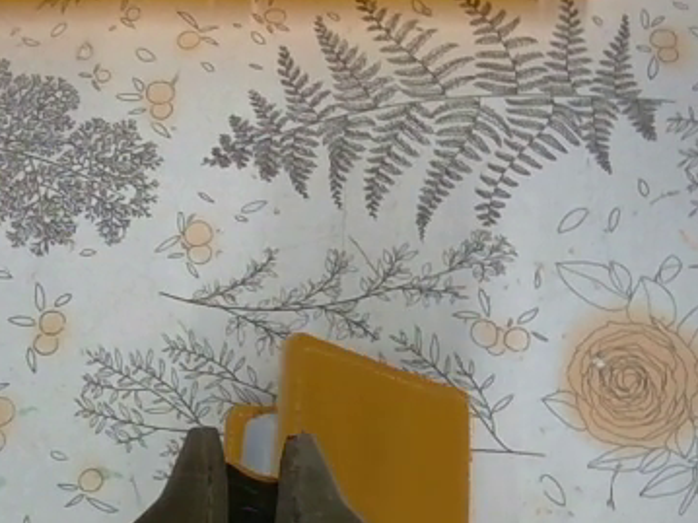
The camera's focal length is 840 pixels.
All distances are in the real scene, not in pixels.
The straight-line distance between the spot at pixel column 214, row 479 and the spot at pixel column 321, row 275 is 18.1cm.
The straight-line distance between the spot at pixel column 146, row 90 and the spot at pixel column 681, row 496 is 23.2cm.
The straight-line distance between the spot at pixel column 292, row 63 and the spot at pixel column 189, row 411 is 13.4cm.
